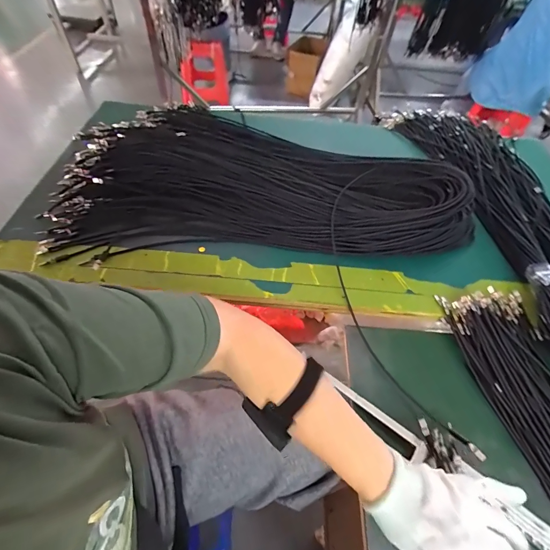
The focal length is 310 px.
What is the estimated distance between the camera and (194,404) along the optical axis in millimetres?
478

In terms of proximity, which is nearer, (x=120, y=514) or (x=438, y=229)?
(x=120, y=514)

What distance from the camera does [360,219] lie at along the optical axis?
0.565 meters

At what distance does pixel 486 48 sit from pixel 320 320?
2.296 metres

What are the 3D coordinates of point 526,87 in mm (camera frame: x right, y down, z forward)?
(1442, -1080, 1791)

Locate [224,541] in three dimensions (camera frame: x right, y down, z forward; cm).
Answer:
(-13.0, 68.8, 80.7)

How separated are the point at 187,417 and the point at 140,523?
0.130 m

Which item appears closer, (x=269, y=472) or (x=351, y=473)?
(x=351, y=473)

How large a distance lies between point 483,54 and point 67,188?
2573mm

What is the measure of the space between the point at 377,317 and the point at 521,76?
2.133 metres

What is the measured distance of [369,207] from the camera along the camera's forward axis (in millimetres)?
583

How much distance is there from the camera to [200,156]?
0.627 meters

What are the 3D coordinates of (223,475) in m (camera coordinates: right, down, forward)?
(-0.072, 0.280, 0.436)

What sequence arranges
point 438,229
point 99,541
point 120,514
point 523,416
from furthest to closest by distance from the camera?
point 438,229 > point 523,416 > point 120,514 > point 99,541

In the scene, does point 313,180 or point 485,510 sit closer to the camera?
point 485,510

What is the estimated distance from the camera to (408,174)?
59.7cm

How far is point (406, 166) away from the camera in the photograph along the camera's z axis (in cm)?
60.1

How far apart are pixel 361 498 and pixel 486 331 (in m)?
0.319

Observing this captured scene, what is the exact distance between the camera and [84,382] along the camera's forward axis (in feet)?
0.712

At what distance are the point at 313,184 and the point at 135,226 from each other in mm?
345

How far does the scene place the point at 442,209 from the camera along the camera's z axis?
542 millimetres

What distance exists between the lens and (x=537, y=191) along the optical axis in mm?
660

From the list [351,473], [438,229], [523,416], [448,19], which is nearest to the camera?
[351,473]
